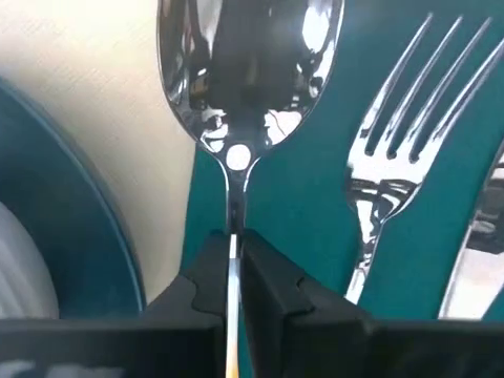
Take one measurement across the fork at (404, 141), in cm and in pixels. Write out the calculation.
Physical size ≈ 2.7 cm
Edges: (363, 117), (434, 159)
Size in the image = √((434 − 363)² + (159 − 117)²) = 82 px
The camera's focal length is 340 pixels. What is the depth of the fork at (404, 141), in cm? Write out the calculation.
Depth = focal length × physical size ÷ size in the image = 340 × 2.7 ÷ 82 = 11.2 cm
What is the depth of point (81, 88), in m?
0.131
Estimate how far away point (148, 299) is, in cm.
15.3
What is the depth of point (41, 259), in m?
0.142
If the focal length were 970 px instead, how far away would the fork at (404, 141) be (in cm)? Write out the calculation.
Depth = focal length × physical size ÷ size in the image = 970 × 2.7 ÷ 82 = 31.9 cm
